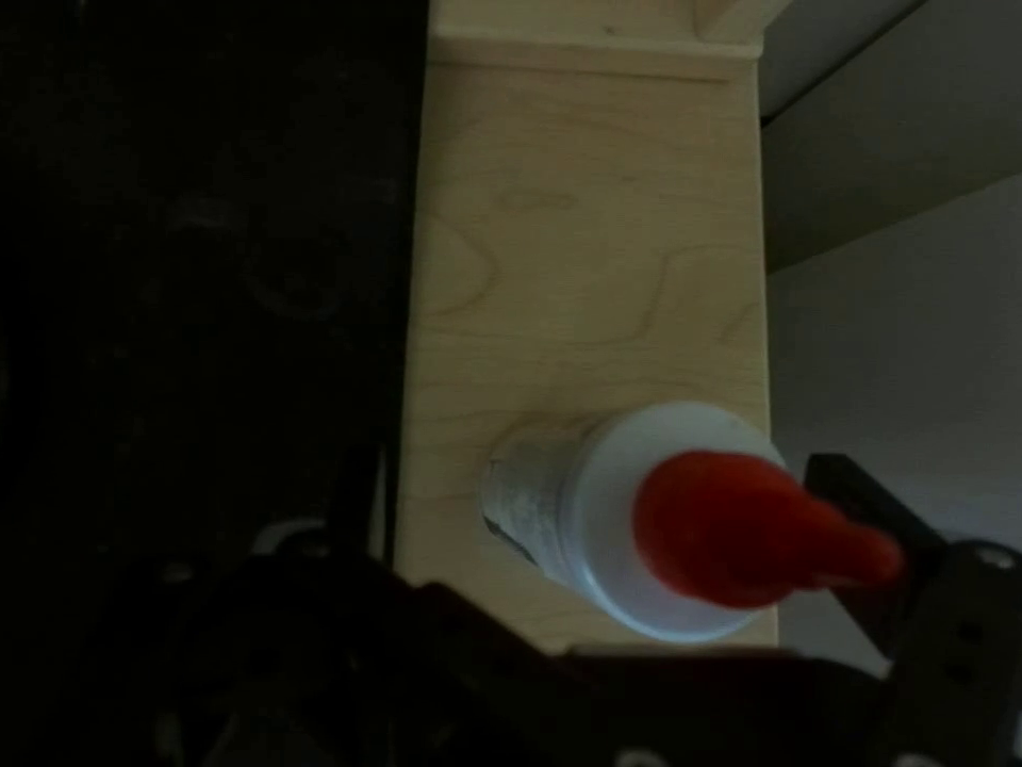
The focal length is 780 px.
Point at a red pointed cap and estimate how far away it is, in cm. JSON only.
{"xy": [740, 539], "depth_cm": 10.7}
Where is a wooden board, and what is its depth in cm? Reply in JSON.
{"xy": [589, 312], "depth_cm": 23.6}
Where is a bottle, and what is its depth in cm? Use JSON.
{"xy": [650, 504], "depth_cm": 12.1}
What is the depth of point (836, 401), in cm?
72.1
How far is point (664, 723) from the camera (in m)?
0.074
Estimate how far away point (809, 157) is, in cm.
85.7
